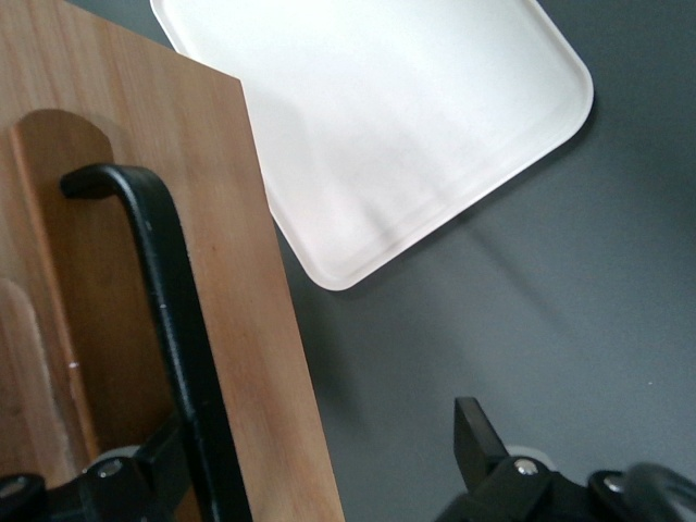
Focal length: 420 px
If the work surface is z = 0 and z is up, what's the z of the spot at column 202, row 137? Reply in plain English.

The spot at column 202, row 137 is 7.7 inches above the work surface.

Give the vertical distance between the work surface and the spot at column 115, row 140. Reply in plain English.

Measured up from the work surface, the spot at column 115, row 140 is at 9.5 inches.

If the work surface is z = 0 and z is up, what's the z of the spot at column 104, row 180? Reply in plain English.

Measured up from the work surface, the spot at column 104, row 180 is at 10.4 inches.

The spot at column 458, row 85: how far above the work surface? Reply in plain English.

Measured up from the work surface, the spot at column 458, row 85 is at 0.0 inches.

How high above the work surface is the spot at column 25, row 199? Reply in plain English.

The spot at column 25, row 199 is 10.8 inches above the work surface.

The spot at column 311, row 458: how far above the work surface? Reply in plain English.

Relative to the work surface, the height of the spot at column 311, row 458 is 6.9 inches.

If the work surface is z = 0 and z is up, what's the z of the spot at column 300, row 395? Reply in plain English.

Measured up from the work surface, the spot at column 300, row 395 is at 6.7 inches.

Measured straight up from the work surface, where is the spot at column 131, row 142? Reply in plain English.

Relative to the work surface, the height of the spot at column 131, row 142 is 9.2 inches.

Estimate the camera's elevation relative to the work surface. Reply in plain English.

The lens's height over the work surface is 13.4 inches.

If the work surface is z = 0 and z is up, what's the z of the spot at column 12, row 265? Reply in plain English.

Measured up from the work surface, the spot at column 12, row 265 is at 11.0 inches.

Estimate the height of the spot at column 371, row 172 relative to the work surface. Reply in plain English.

Measured up from the work surface, the spot at column 371, row 172 is at 0.0 inches.

